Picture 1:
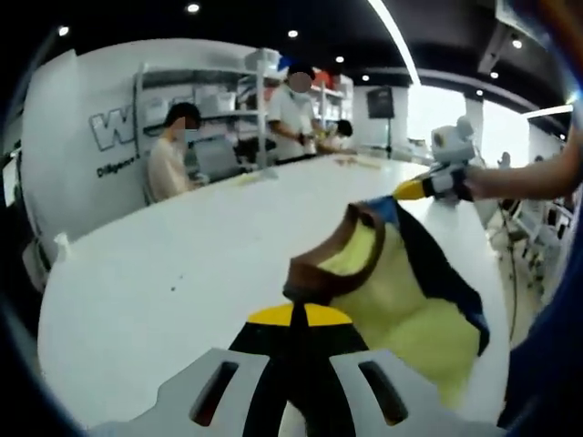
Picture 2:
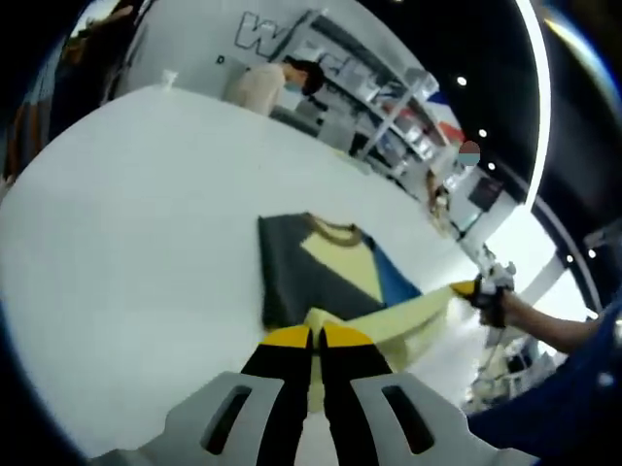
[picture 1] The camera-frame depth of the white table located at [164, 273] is 333 mm.
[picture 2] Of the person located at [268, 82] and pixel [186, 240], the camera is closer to pixel [186, 240].
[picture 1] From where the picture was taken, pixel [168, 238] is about 455 mm away.
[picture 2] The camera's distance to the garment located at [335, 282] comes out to 289 mm.
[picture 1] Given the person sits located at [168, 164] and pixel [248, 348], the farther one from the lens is the person sits located at [168, 164].
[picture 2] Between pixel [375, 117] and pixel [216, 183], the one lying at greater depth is pixel [375, 117].
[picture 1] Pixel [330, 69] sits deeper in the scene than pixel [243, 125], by 987 mm.
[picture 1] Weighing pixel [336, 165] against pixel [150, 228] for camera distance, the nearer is pixel [150, 228].
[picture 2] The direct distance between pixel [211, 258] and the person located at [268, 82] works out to 1015 mm.
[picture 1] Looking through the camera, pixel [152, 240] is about 444 mm away.
